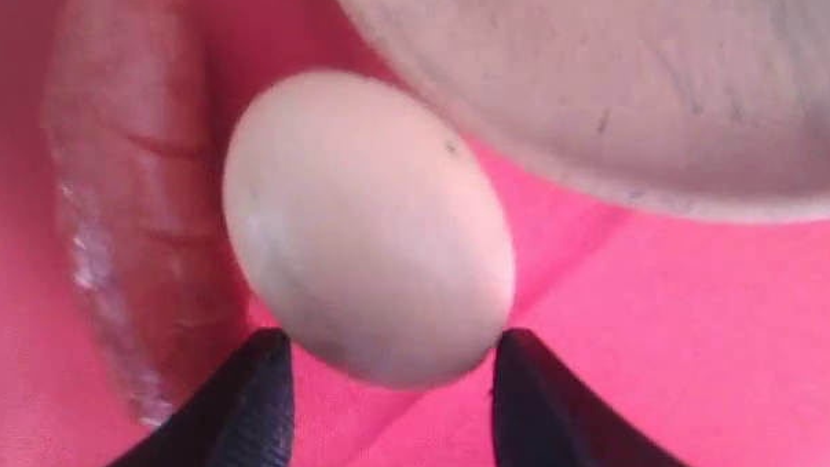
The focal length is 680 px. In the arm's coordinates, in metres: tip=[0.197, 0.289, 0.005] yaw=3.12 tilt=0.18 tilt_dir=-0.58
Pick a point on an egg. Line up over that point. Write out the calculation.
Egg: at (366, 232)
Where the gripper would land: (398, 380)
Gap right in the picture ≈ -0.004 m
Gap up in the picture ≈ 0.032 m
Picture right, in the arm's axes = (cos(yaw), sin(yaw)) = (cos(3.12), sin(3.12)) = (-1.000, 0.022)
Picture up, in the arm's axes = (-sin(yaw), cos(yaw)) = (-0.022, -1.000)
Move = gap right × picture right + gap up × picture up = -0.004 × (-1.000, 0.022) + 0.032 × (-0.022, -1.000) = (0.003, -0.032) m
Goal = tip + move = (0.197, 0.289) + (0.003, -0.032) = (0.200, 0.257) m
Length of the move = √(0.003² + (-0.032)²) = 0.032 m
Lined up already (within 0.02 m)? 0.032 ≥ 0.02, so no
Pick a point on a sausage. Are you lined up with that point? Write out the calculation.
Sausage: at (124, 218)
Where the gripper would land: (398, 380)
Gap right in the picture ≈ -0.049 m
Gap up in the picture ≈ 0.027 m
Picture right, in the arm's axes = (cos(yaw), sin(yaw)) = (cos(3.12), sin(3.12)) = (-1.000, 0.022)
Picture up, in the arm's axes = (-sin(yaw), cos(yaw)) = (-0.022, -1.000)
Move = gap right × picture right + gap up × picture up = -0.049 × (-1.000, 0.022) + 0.027 × (-0.022, -1.000) = (0.048, -0.028) m
Goal = tip + move = (0.197, 0.289) + (0.048, -0.028) = (0.245, 0.261) m
Length of the move = √(0.048² + (-0.028)²) = 0.056 m
Lined up (within 0.02 m)? 0.056 ≥ 0.02, so no
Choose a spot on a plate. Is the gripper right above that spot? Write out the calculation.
Plate: at (599, 39)
Where the gripper would land: (398, 380)
Gap right in the picture ≈ 0.031 m
Gap up in the picture ≈ 0.060 m
Picture right, in the arm's axes = (cos(yaw), sin(yaw)) = (cos(3.12), sin(3.12)) = (-1.000, 0.022)
Picture up, in the arm's axes = (-sin(yaw), cos(yaw)) = (-0.022, -1.000)
Move = gap right × picture right + gap up × picture up = 0.031 × (-1.000, 0.022) + 0.060 × (-0.022, -1.000) = (-0.032, -0.059) m
Goal = tip + move = (0.197, 0.289) + (-0.032, -0.059) = (0.165, 0.230) m
Length of the move = √((-0.032)² + (-0.059)²) = 0.067 m
Lined up (within 0.02 m)? 0.067 ≥ 0.02, so no
